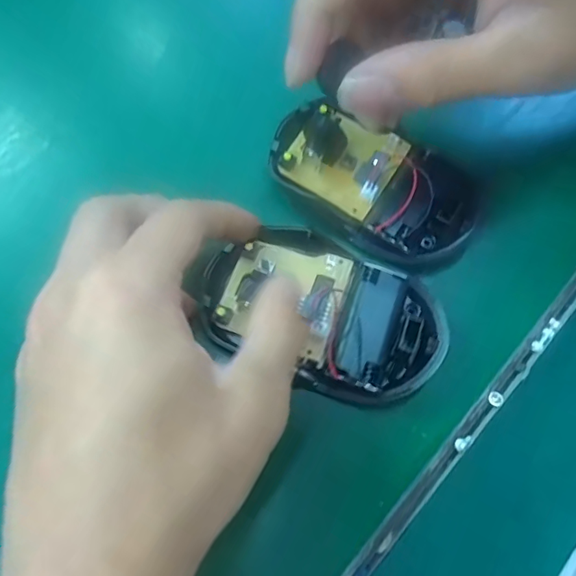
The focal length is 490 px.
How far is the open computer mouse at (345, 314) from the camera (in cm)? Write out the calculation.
Endpoints: (206, 266), (436, 370)
Actual span ~ 10.3 cm
Apparent span = sqrt((436 - 206)**2 + (370 - 266)**2) = 252 px
Distance = focal length * actual span / apparent span = 490 * 10.3 / 252 = 20.0 cm
